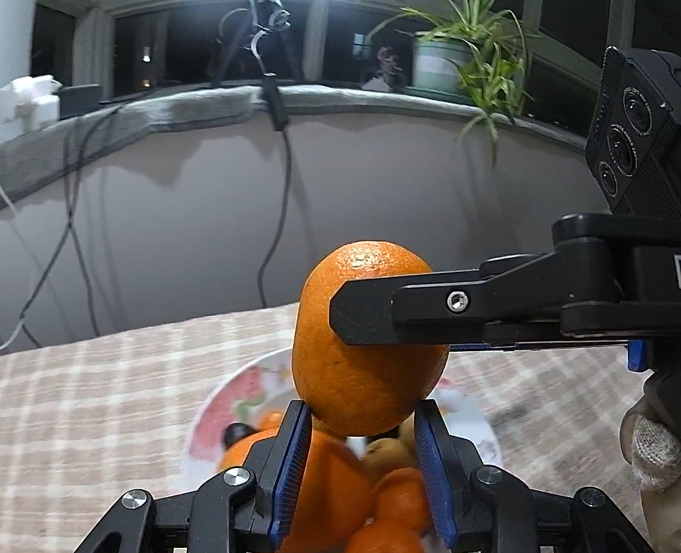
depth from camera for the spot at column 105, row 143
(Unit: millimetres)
approximately 315 millimeters
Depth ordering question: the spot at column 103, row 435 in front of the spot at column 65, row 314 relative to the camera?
yes
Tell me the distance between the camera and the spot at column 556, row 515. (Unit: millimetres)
approximately 56 millimeters
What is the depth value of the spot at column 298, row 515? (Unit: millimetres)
approximately 113 millimeters
